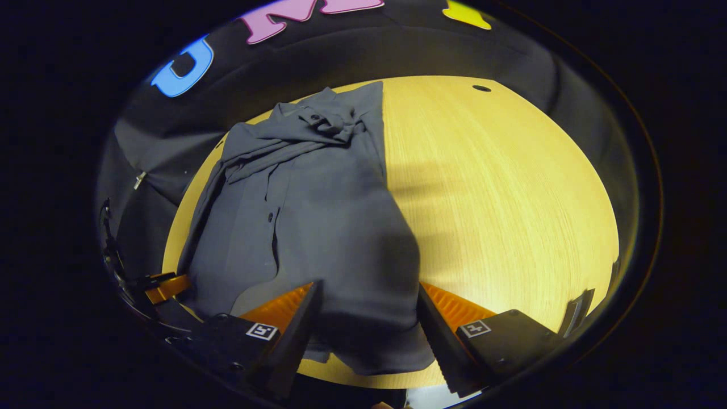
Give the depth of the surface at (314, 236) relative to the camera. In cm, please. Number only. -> 20.2
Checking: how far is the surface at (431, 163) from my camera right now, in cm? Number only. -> 22.7
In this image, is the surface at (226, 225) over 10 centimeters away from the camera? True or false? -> true
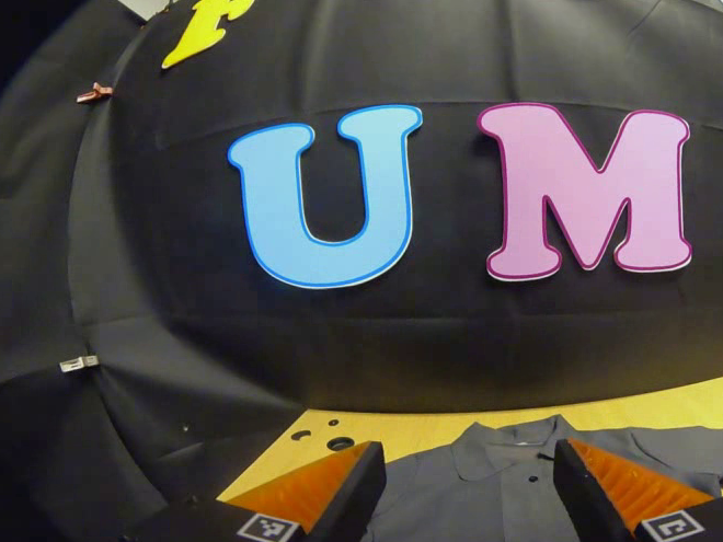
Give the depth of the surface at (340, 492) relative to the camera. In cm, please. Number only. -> 10.6
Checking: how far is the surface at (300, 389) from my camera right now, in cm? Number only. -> 73.4
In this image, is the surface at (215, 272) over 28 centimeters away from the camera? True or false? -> true
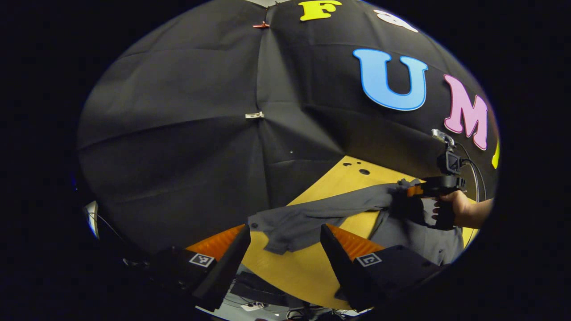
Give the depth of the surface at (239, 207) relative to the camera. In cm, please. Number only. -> 70.2
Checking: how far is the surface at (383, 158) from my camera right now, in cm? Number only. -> 61.9
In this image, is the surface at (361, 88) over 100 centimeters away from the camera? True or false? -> false
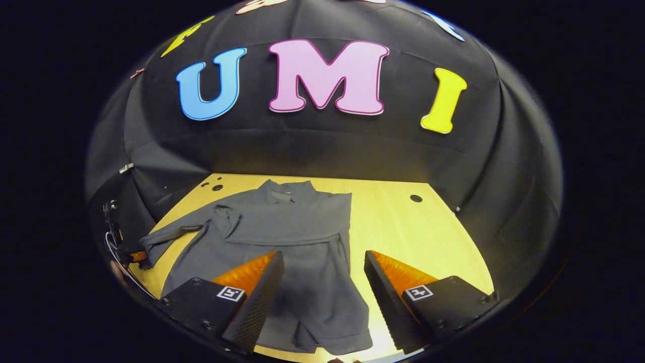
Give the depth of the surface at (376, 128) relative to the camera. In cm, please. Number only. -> 53.6
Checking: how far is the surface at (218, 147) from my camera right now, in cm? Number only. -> 61.3
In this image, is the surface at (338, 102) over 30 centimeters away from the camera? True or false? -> true
